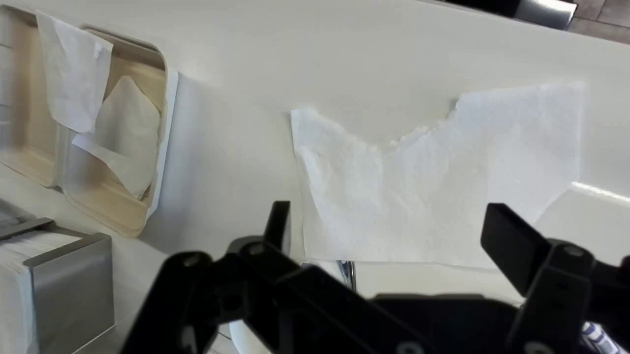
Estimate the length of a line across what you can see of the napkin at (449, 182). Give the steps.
Real size ≈ 27.7 cm
Opposite edges: (303, 197), (578, 170)
Size in the image = √((578 − 303)² + (197 − 170)²) = 276 px
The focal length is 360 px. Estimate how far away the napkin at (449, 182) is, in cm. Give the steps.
Depth = focal length × real size ÷ size in the image = 360 × 27.7 ÷ 276 = 36.1 cm
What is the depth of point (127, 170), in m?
0.500
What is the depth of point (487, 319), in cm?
8.7
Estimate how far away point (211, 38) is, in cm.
43.1
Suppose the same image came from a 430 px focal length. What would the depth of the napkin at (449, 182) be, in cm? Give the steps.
Depth = focal length × real size ÷ size in the image = 430 × 27.7 ÷ 276 = 43.2 cm
